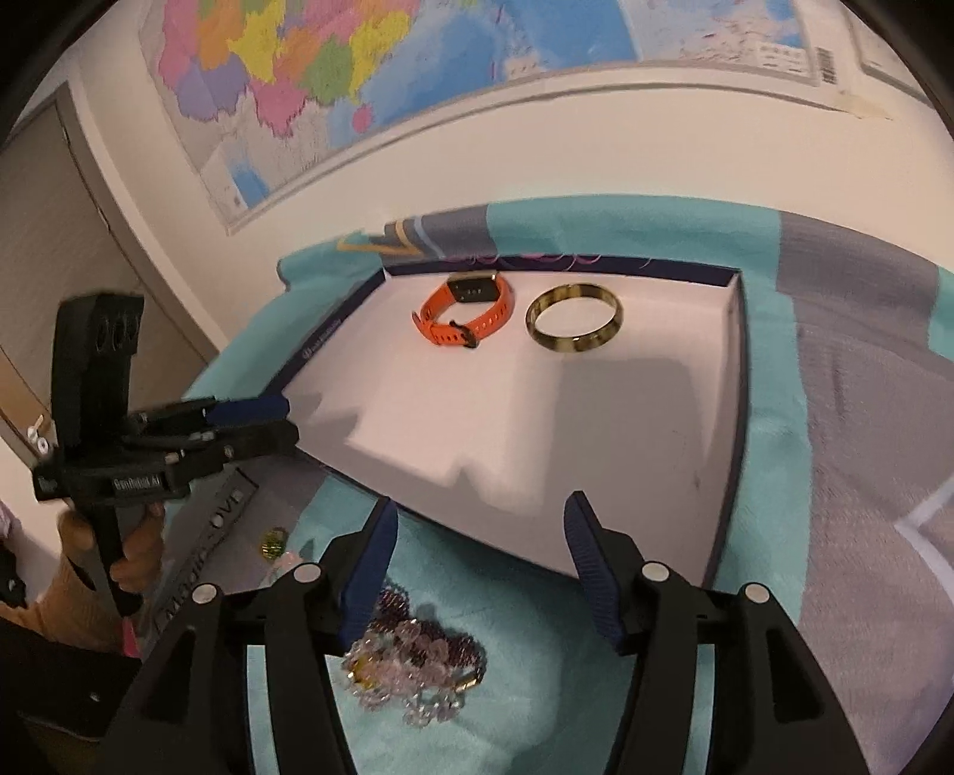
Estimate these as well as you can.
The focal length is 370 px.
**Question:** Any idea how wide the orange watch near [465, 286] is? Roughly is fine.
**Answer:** 0.07 meters

